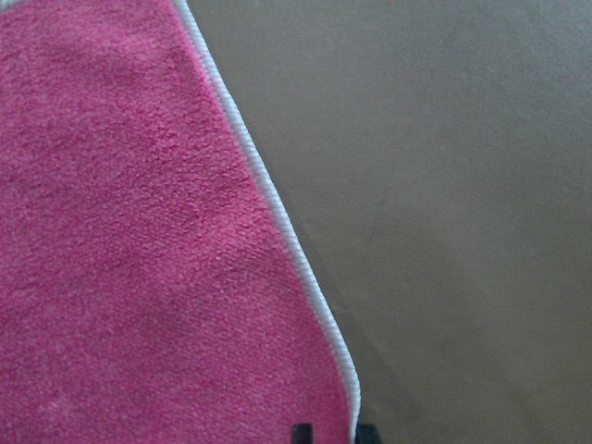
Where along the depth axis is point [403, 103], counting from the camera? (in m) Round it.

Estimated at 0.18 m.

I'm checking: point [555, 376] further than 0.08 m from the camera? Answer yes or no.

yes

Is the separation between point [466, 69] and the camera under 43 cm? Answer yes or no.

yes

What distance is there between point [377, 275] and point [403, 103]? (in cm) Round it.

I get 7 cm.

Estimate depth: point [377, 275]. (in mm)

I'd estimate 173 mm.

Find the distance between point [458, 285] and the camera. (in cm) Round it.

Around 17 cm.

